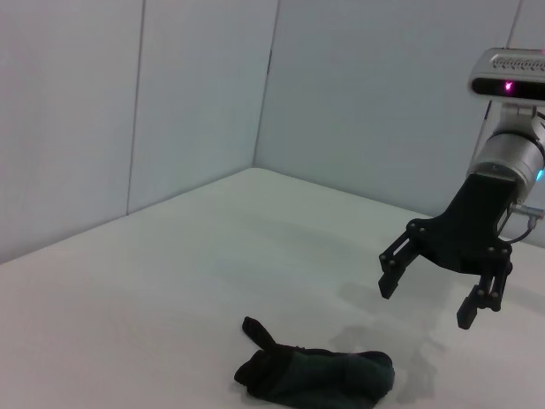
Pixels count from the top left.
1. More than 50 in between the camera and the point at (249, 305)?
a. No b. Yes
a
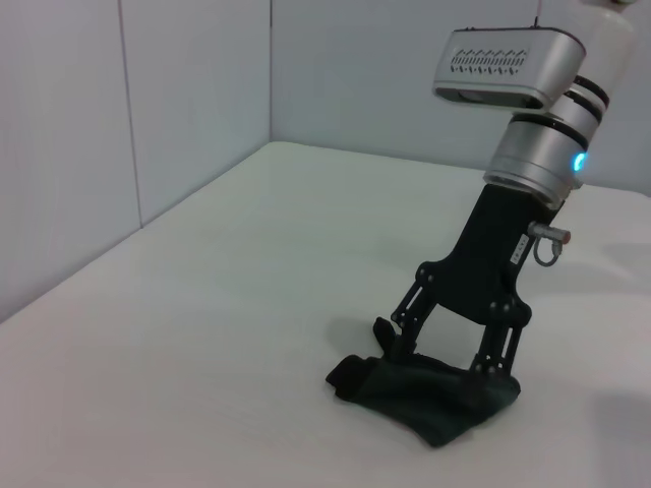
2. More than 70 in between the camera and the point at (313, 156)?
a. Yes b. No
b
